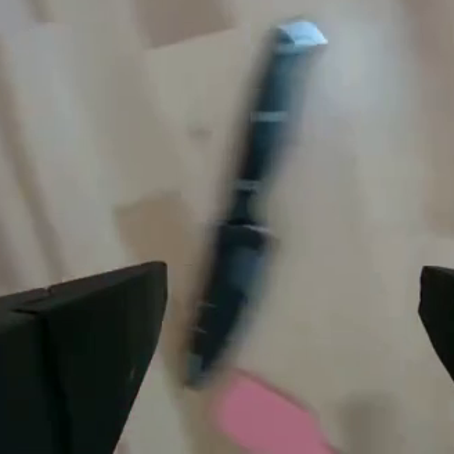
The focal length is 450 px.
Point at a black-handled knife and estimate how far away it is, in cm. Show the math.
Position in the image: (240, 241)
Edges: (204, 383), (302, 21)
Apparent size = √((302 - 204)² + (383 - 21)²) = 375 px
True size ≈ 20.7 cm
Depth = focal length × true size / apparent size = 450 × 20.7 / 375 = 24.8 cm
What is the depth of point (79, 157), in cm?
23.6
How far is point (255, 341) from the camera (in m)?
0.259
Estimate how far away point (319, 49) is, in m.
0.239
